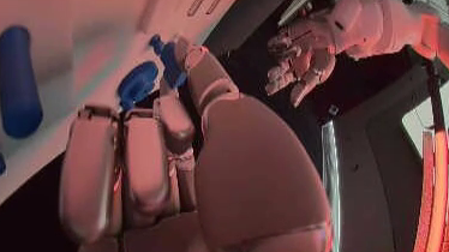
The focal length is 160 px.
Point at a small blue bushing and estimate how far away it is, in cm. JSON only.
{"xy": [138, 83], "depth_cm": 19.8}
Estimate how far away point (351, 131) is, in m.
1.736
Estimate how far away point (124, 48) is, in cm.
13.9
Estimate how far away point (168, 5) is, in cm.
12.6
